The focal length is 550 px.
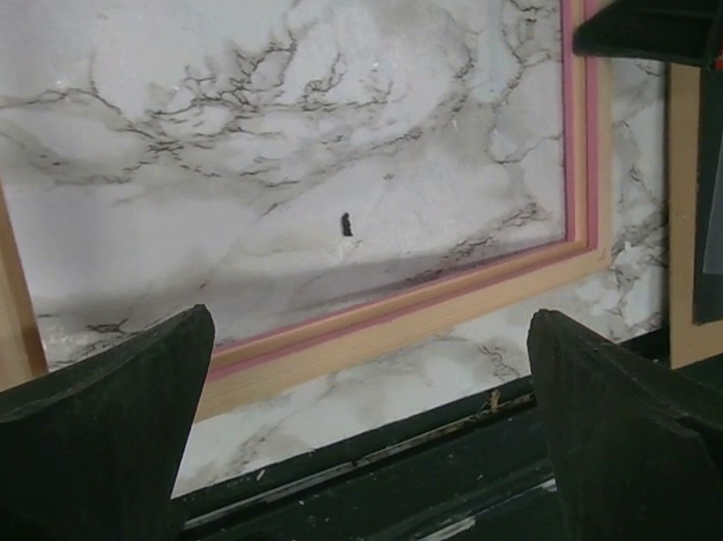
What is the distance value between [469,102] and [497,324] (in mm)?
141

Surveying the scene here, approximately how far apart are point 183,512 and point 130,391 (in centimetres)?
23.8

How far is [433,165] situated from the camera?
0.31m

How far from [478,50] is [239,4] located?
134mm

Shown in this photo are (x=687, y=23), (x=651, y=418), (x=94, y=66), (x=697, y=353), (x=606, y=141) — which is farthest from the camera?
(x=697, y=353)

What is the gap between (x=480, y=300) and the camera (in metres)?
0.32

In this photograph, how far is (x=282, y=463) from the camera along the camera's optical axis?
323 mm

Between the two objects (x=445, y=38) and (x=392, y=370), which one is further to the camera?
(x=392, y=370)

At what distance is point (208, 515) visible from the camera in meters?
0.31

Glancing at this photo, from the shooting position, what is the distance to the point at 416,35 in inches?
11.55

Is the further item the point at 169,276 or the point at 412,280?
the point at 412,280

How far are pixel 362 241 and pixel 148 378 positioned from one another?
0.674 feet

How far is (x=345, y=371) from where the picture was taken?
322 mm

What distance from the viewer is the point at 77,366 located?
0.10 m

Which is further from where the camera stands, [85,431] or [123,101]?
[123,101]

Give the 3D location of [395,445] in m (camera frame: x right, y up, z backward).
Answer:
(0.022, -0.111, -0.350)

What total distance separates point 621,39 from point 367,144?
157 mm

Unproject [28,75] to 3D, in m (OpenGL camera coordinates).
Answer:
(-0.143, 0.084, -0.239)

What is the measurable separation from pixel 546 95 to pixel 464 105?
0.195 ft

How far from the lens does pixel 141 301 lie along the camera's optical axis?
0.903 feet

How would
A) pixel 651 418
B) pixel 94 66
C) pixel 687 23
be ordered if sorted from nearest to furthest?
pixel 651 418, pixel 94 66, pixel 687 23

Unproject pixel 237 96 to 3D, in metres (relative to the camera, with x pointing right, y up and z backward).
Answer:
(-0.060, 0.085, -0.270)

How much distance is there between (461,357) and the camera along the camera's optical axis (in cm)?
34.9
